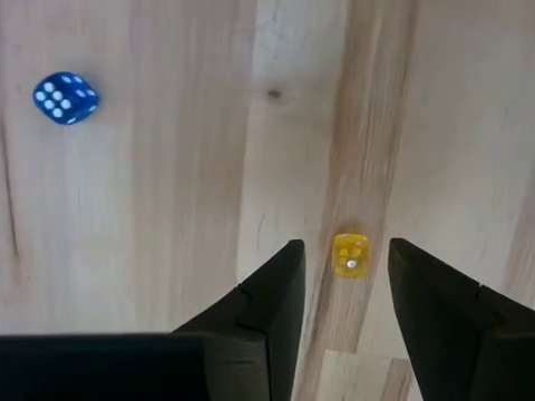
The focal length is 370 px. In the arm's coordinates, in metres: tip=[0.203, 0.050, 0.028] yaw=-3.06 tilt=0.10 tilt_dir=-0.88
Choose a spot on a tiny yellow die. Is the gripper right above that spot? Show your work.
Tiny yellow die: pixel (350, 253)
Where the gripper would land: (351, 219)
Error right in the picture ≈ 0.000 m
Error up in the picture ≈ -0.013 m
Picture right, in the arm's axes = (cos(yaw), sin(yaw)) = (cos(-3.06), sin(-3.06)) = (-0.997, -0.082)
Picture up, in the arm's axes = (-sin(yaw), cos(yaw)) = (0.082, -0.997)
Move = error right * picture right + error up * picture up = 0.000 * (-0.997, -0.082) + (-0.013) * (0.082, -0.997) = (-0.001, 0.013) m
Goal = tip + move = (0.203, 0.050) + (-0.001, 0.013) = (0.202, 0.063) m
Length of the move = sqrt((-0.001)^2 + 0.013^2) = 0.013 m
Lined up (within 0.02 m)? 0.013 < 0.02, so yes
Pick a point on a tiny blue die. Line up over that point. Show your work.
Tiny blue die: pixel (67, 96)
Where the gripper would land: (351, 219)
Error right in the picture ≈ -0.097 m
Error up in the picture ≈ 0.048 m
Picture right, in the arm's axes = (cos(yaw), sin(yaw)) = (cos(-3.06), sin(-3.06)) = (-0.997, -0.082)
Picture up, in the arm's axes = (-sin(yaw), cos(yaw)) = (0.082, -0.997)
Move = error right * picture right + error up * picture up = -0.097 * (-0.997, -0.082) + 0.048 * (0.082, -0.997) = (0.101, -0.040) m
Goal = tip + move = (0.203, 0.050) + (0.101, -0.040) = (0.304, 0.010) m
Length of the move = sqrt(0.101^2 + (-0.040)^2) = 0.109 m
Lined up before the move (within 0.02 m)? 0.109 >= 0.02, so no
